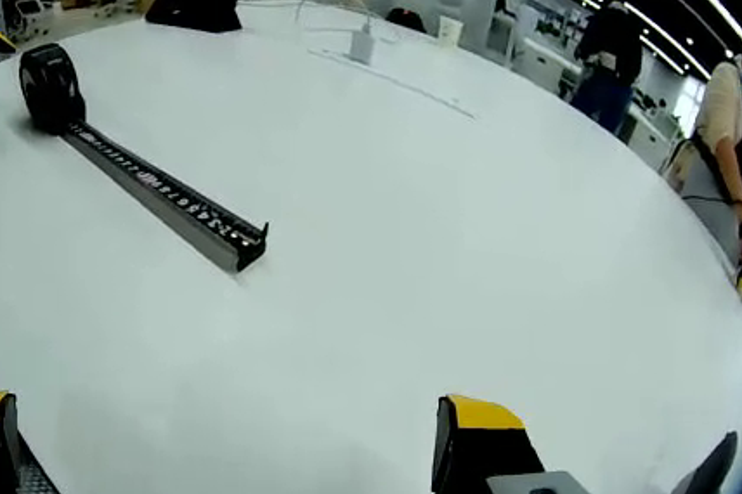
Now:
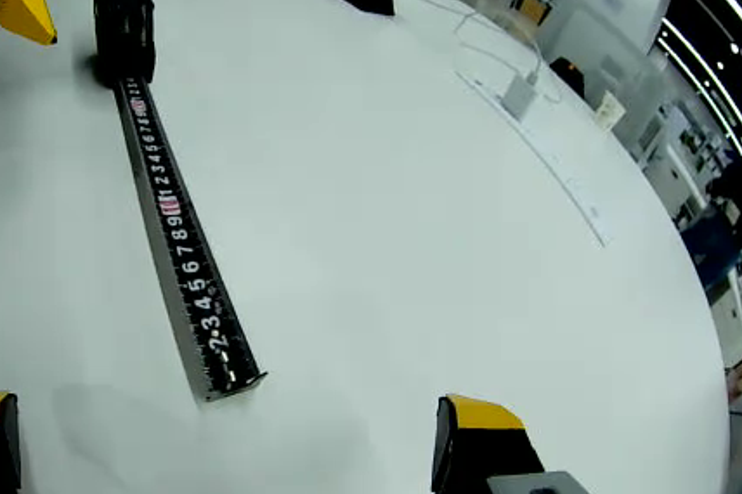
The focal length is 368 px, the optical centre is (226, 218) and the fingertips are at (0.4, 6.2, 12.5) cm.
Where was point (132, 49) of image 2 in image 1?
[66, 100]
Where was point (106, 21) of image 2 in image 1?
[43, 80]
